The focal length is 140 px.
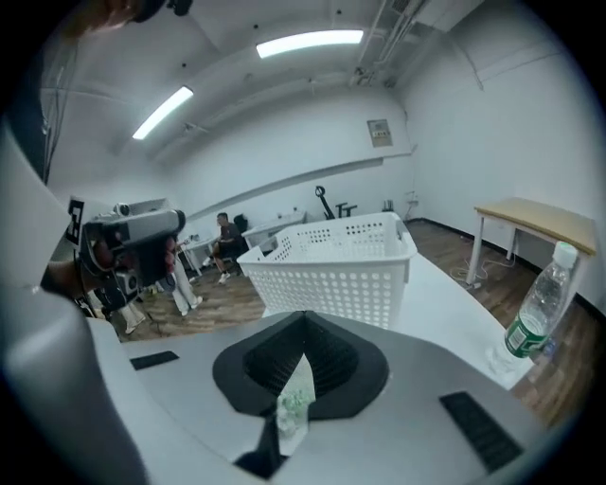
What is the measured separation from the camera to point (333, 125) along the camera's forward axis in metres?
2.23

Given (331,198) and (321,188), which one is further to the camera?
(331,198)

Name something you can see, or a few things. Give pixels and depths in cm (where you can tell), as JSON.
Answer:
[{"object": "water bottle", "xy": [536, 308]}, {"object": "basket", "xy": [330, 266], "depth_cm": 21.2}]

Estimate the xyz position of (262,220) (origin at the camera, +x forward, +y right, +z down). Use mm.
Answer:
(3088, -913, -496)

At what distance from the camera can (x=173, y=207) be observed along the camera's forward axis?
111.99 inches

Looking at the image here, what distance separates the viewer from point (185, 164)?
256.9 cm

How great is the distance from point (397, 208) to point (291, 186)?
227.9 cm

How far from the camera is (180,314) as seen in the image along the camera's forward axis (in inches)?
67.59

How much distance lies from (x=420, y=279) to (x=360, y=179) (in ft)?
8.96

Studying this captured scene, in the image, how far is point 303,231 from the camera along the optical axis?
487 millimetres

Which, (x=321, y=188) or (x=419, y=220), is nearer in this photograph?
(x=321, y=188)

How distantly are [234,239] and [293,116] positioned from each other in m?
2.64

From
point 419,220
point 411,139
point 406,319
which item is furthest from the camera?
point 419,220

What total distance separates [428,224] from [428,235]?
0.60 metres

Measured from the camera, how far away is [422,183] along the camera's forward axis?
227.2 cm

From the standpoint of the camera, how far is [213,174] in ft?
8.78

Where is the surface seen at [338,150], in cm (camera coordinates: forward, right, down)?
(240.3, 65.3, -175.2)

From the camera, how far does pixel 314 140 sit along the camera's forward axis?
7.770 feet
